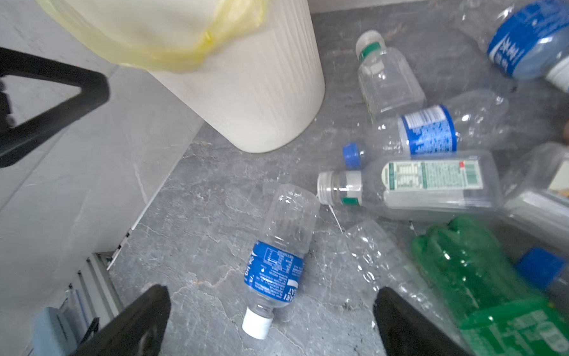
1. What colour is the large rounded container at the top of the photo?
The large container is white.
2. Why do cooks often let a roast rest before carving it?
Resting helps the meat hold on to its juices when it is cut.
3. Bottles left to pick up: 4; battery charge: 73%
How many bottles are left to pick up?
4 bottles.
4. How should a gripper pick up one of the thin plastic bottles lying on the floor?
Grip it gently around the middle so that the thin plastic doesn't get crushed.
5. Checking: how far is the blue-label bottle at [278, 259] from my camera right now?
9.3 inches
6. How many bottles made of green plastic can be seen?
Just one.
